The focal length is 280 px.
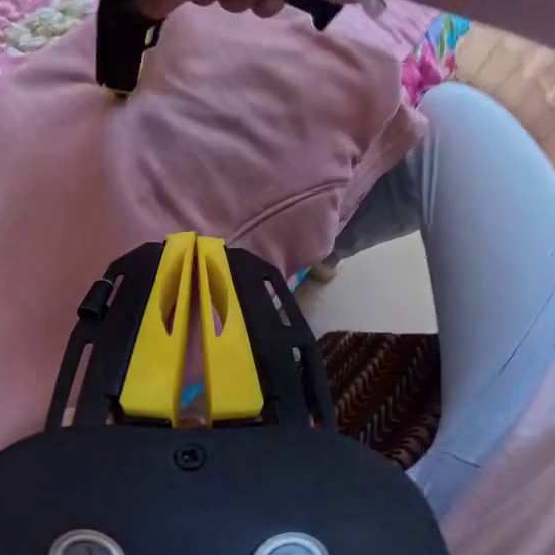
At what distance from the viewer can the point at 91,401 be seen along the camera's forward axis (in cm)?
5.5

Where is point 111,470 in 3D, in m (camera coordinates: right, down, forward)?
(-0.029, 0.039, 0.042)

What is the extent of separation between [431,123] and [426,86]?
4.43 inches

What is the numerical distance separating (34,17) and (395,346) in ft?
2.656

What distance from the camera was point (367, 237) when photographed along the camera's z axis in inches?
21.75

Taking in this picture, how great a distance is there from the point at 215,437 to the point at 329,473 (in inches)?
0.98

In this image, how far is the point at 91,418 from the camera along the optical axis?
2.07 inches

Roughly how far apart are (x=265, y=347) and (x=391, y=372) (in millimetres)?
383

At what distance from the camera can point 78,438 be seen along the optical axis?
0.044 meters

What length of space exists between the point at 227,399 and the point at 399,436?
12.43 inches

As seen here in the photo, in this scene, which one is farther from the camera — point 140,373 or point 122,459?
point 140,373

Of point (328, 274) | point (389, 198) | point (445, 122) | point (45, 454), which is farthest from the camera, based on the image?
point (328, 274)

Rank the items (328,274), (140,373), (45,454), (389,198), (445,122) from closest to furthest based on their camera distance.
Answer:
1. (45,454)
2. (140,373)
3. (445,122)
4. (389,198)
5. (328,274)

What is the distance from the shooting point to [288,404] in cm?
6.9

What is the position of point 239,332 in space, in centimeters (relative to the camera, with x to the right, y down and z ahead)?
(-1.1, 1.6, 8.2)

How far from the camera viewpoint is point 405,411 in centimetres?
31.9

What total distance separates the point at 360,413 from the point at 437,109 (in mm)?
418

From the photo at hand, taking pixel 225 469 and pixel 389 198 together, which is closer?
pixel 225 469

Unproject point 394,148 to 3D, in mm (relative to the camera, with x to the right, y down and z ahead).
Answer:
(139, -137, 293)

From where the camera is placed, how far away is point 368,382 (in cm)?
42.7

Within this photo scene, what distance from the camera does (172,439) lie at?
51 mm

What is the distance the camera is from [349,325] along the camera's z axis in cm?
84.1

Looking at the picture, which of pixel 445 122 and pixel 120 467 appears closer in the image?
pixel 120 467
